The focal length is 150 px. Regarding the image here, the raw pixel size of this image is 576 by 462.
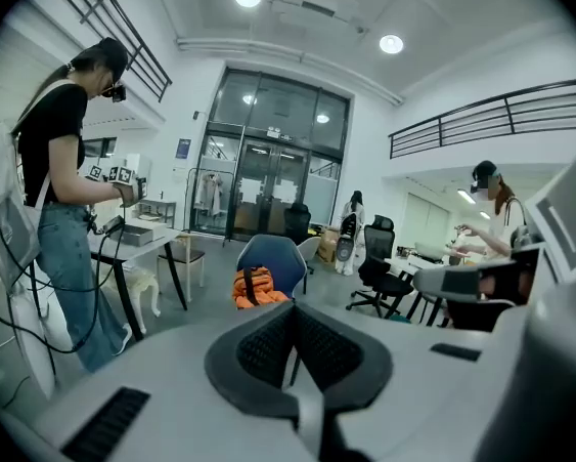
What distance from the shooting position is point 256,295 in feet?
2.722

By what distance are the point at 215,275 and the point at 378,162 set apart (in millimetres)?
4574

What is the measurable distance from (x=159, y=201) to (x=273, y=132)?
9.761 feet

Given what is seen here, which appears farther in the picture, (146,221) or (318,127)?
(318,127)

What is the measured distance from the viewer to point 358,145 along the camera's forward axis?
137.70 inches

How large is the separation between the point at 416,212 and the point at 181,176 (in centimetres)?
679.9

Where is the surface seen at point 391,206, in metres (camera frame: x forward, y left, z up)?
(3.945, -2.990, 0.698)

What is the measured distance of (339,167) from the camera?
3905mm

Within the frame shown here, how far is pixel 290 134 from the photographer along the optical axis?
352.2 cm

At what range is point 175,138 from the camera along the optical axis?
271.6 cm

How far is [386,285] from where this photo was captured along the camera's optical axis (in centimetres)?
142.2

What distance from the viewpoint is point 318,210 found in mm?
3977

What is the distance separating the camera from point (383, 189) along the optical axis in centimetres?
380.7

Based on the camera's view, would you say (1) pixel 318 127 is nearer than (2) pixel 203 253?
No

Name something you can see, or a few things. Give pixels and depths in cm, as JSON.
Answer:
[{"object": "bag", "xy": [253, 288], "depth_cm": 80.8}, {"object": "chair", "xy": [276, 259], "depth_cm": 100.9}]

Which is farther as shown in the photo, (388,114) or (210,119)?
(388,114)

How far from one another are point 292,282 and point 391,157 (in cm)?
455.2

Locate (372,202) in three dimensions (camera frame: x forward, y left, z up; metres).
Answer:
(3.790, -2.277, 0.761)
